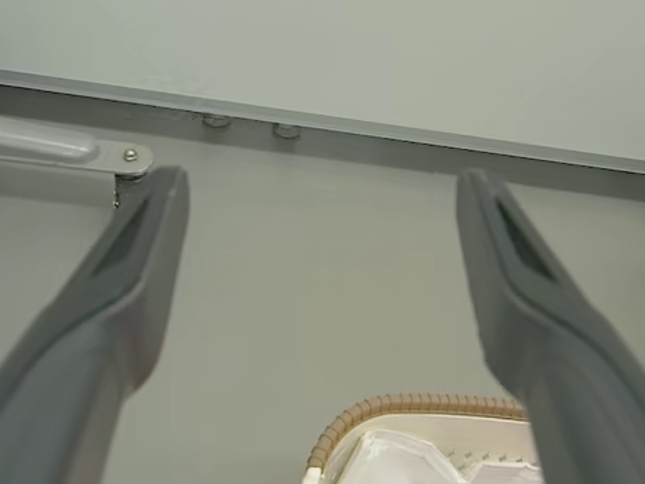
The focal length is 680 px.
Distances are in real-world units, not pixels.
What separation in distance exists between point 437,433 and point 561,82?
1.521ft

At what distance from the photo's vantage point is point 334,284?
71.5cm

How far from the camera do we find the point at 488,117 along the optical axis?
0.795 metres

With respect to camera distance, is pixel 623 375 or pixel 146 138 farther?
pixel 146 138

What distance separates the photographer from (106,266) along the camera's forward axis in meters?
0.085

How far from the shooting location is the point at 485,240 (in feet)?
0.300

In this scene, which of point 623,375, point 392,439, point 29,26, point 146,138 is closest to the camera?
point 623,375

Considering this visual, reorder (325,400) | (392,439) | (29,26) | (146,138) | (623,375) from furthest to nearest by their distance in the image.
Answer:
(146,138) > (29,26) > (325,400) > (392,439) > (623,375)

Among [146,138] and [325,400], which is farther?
[146,138]

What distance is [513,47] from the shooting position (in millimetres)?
728

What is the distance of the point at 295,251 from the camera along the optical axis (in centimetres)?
73.9

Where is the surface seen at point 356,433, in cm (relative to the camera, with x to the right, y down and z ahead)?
(2.2, 12.1, 45.1)

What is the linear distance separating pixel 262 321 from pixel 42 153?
0.276 meters

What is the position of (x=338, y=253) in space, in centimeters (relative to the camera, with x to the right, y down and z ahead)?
(1.9, 1.0, 74.6)

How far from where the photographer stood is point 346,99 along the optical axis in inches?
30.40

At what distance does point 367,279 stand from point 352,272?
17mm

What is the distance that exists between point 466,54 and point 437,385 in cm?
35.3

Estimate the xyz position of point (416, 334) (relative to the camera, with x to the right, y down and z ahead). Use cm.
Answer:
(9.5, 9.0, 69.3)

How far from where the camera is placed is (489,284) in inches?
3.54

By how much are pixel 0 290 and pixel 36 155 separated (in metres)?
0.135

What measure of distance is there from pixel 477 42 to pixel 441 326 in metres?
0.307

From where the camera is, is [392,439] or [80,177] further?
[80,177]

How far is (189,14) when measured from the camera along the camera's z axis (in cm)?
68.9
